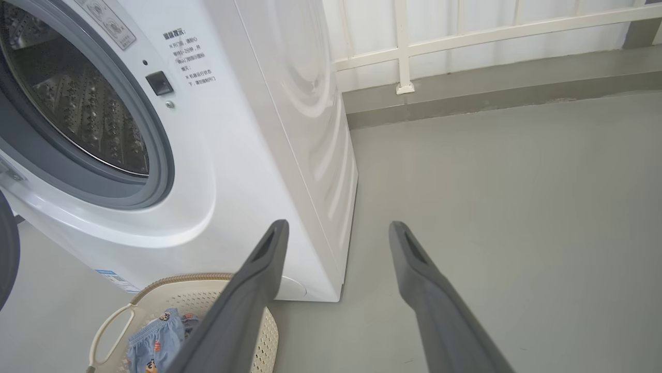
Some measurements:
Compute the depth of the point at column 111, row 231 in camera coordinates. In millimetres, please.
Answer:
Estimated at 455 millimetres.
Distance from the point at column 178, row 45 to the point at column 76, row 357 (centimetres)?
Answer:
approx 76.3 centimetres
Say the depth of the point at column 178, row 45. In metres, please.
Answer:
I'd estimate 0.210 metres.
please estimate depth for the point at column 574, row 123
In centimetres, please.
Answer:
72.9 centimetres from the camera.
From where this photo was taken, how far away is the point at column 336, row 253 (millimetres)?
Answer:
That's 486 millimetres.
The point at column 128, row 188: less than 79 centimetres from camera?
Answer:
Yes
